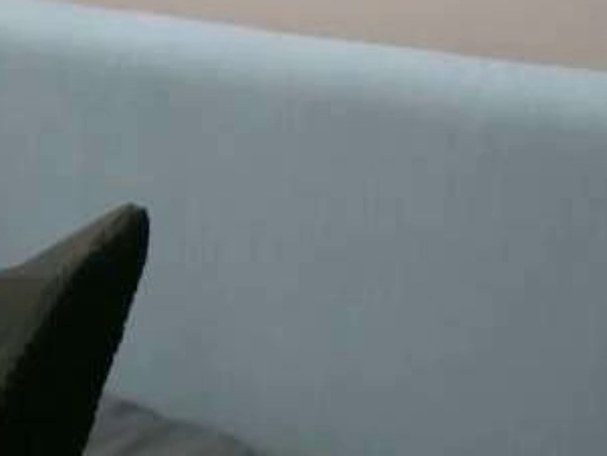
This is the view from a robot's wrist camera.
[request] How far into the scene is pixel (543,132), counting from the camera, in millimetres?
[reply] The range from the camera to pixel (543,132) is 363 mm.
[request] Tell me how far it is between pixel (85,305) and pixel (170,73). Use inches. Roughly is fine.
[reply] The vector from pixel (85,305) to pixel (170,73) has a length of 14 in.
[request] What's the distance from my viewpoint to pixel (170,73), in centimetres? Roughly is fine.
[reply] The camera sees pixel (170,73) at a depth of 44 cm.
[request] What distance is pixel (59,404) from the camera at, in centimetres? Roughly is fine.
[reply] The range from the camera to pixel (59,404) is 9 cm.
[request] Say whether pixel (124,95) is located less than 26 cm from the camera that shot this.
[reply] no
